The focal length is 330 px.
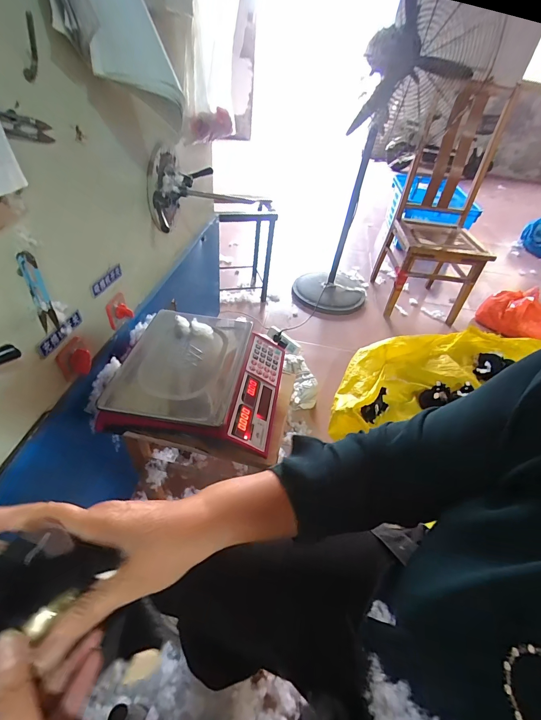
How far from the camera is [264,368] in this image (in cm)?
72.2

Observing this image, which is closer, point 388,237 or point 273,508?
point 273,508

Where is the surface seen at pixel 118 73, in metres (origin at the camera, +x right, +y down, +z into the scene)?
(-0.206, -0.389, 0.437)

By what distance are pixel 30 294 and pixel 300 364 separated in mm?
996

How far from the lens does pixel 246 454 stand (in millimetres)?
613

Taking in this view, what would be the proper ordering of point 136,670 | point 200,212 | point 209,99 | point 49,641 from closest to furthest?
point 49,641, point 136,670, point 209,99, point 200,212

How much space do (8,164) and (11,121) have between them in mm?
81

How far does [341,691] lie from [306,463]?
0.875ft

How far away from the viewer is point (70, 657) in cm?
21.6

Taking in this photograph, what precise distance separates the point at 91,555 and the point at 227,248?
217.3 centimetres

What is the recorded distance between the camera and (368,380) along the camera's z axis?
1222mm

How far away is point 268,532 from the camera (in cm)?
28.3

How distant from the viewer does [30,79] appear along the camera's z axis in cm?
38.6

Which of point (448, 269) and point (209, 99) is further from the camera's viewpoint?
point (448, 269)

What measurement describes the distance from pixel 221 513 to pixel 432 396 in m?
1.288

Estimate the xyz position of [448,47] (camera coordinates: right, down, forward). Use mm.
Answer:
(627, -1095, 1131)

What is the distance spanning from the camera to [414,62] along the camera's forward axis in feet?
3.700

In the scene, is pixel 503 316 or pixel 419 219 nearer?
pixel 503 316

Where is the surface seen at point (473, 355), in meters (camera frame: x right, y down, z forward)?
(0.999, -0.018, 1.600)

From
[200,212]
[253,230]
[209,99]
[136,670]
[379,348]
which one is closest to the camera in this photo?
[136,670]

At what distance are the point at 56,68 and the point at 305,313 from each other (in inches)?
55.63

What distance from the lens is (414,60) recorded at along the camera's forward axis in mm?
1116

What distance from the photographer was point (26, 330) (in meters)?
0.461
